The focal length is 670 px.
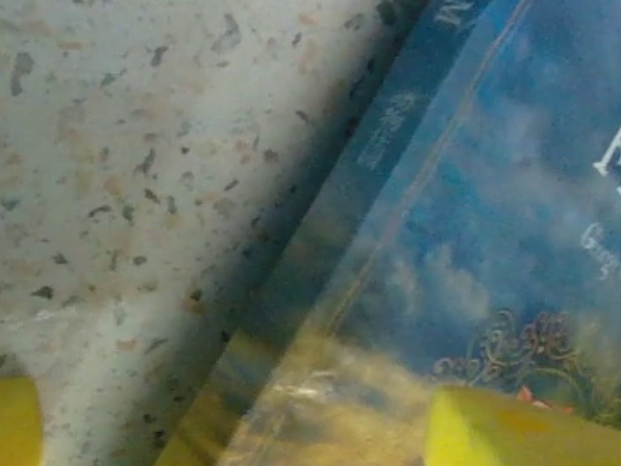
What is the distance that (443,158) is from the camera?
0.326 ft

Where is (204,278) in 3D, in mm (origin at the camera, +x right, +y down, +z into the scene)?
(-16, 7, 99)

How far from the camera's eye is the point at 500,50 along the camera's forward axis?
0.10 m

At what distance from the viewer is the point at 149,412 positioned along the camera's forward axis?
0.10m

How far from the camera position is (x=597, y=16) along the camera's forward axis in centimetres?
10.9

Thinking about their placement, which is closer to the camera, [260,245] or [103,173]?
[103,173]

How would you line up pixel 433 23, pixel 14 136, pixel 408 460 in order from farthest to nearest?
pixel 408 460 > pixel 433 23 > pixel 14 136

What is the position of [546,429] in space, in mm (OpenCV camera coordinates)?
(26, 22, 81)

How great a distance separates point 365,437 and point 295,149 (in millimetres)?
49

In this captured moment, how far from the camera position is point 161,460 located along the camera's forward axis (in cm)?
10.1

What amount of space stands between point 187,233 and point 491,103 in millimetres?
49

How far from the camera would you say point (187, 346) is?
4.04 inches

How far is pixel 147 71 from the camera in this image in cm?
8.1

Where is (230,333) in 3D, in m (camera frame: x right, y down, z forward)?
(-0.013, 0.016, 0.107)

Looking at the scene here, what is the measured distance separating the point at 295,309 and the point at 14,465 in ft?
0.14

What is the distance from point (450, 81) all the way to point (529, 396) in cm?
7.2

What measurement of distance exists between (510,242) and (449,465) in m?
0.04

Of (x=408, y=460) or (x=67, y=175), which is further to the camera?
(x=408, y=460)

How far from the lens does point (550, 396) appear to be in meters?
0.14

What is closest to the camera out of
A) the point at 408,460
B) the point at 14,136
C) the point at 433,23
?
the point at 14,136

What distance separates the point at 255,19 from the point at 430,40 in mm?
27

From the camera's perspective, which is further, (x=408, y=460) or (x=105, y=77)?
(x=408, y=460)

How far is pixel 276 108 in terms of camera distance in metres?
0.10
